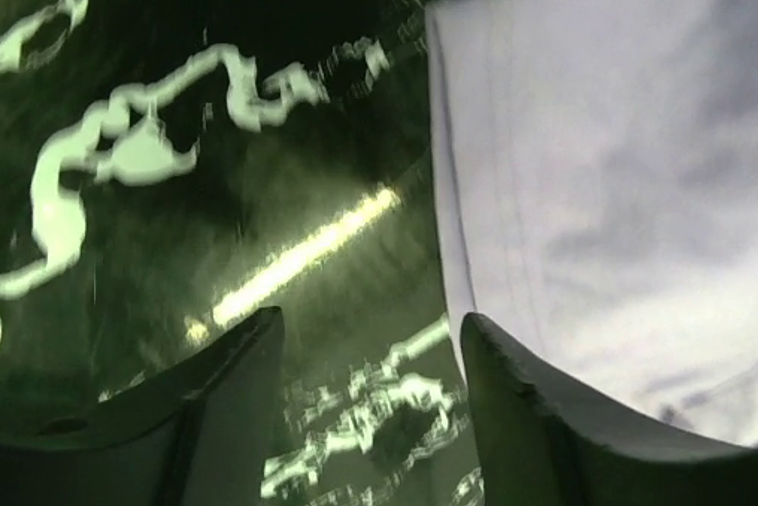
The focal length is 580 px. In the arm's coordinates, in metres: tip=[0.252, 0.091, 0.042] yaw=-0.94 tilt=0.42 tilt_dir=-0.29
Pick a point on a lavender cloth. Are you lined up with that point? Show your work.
Lavender cloth: at (643, 118)
Going straight down, the gripper lands at: (338, 258)
Gap right in the picture ~ 0.094 m
Gap up in the picture ~ 0.035 m
Picture right, in the arm's axes = (cos(yaw), sin(yaw)) = (cos(-0.94), sin(-0.94)) = (0.590, -0.808)
Picture up, in the arm's axes = (-sin(yaw), cos(yaw)) = (0.808, 0.590)
Move = gap right * picture right + gap up * picture up = 0.094 * (0.590, -0.808) + 0.035 * (0.808, 0.590) = (0.084, -0.055) m
Goal = tip + move = (0.252, 0.091) + (0.084, -0.055) = (0.336, 0.036) m
Distance to move = sqrt(0.084**2 + (-0.055)**2) = 0.100 m
Lined up (within 0.02 m)? 0.100 >= 0.02, so no
